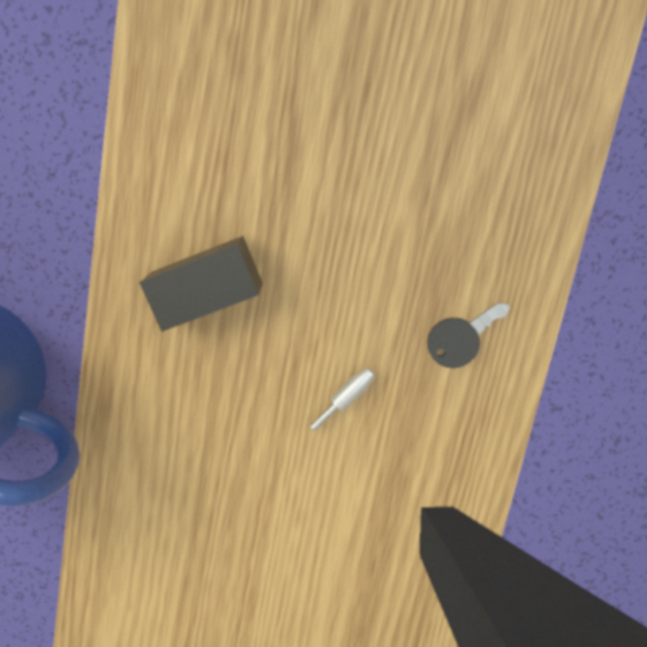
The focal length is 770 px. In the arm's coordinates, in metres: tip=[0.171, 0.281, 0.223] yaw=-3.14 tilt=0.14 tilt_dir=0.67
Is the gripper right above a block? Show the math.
Block: pixel (202, 283)
Where the gripper would land: (273, 303)
Offset right in the picture ≈ -0.029 m
Offset up in the picture ≈ 0.014 m
Picture right, in the arm's axes = (cos(yaw), sin(yaw)) = (cos(-3.14), sin(-3.14)) = (-1.000, -0.002)
Picture up, in the arm's axes = (-sin(yaw), cos(yaw)) = (0.002, -1.000)
Move = offset right * picture right + offset up * picture up = -0.029 * (-1.000, -0.002) + 0.014 * (0.002, -1.000) = (0.029, -0.014) m
New position = tip + move = (0.171, 0.281) + (0.029, -0.014) = (0.200, 0.267) m
Distance to move = sqrt(0.029^2 + (-0.014)^2) = 0.032 m
Lined up (within 0.02 m)? 0.032 >= 0.02, so no
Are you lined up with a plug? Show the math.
Plug: pixel (345, 395)
Where the gripper would land: (273, 303)
Offset right in the picture ≈ 0.036 m
Offset up in the picture ≈ -0.042 m
Picture right, in the arm's axes = (cos(yaw), sin(yaw)) = (cos(-3.14), sin(-3.14)) = (-1.000, -0.002)
Picture up, in the arm's axes = (-sin(yaw), cos(yaw)) = (0.002, -1.000)
Move = offset right * picture right + offset up * picture up = 0.036 * (-1.000, -0.002) + (-0.042) * (0.002, -1.000) = (-0.036, 0.042) m
New position = tip + move = (0.171, 0.281) + (-0.036, 0.042) = (0.135, 0.323) m
Distance to move = sqrt((-0.036)^2 + 0.042^2) = 0.055 m
Lined up (within 0.02 m)? 0.055 >= 0.02, so no
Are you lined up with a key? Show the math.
Key: pixel (461, 337)
Where the gripper would land: (273, 303)
Offset right in the picture ≈ 0.089 m
Offset up in the picture ≈ -0.014 m
Picture right, in the arm's axes = (cos(yaw), sin(yaw)) = (cos(-3.14), sin(-3.14)) = (-1.000, -0.002)
Picture up, in the arm's axes = (-sin(yaw), cos(yaw)) = (0.002, -1.000)
Move = offset right * picture right + offset up * picture up = 0.089 * (-1.000, -0.002) + (-0.014) * (0.002, -1.000) = (-0.089, 0.014) m
New position = tip + move = (0.171, 0.281) + (-0.089, 0.014) = (0.082, 0.295) m
Distance to move = sqrt((-0.089)^2 + 0.014^2) = 0.090 m
Lined up (within 0.02 m)? 0.090 >= 0.02, so no
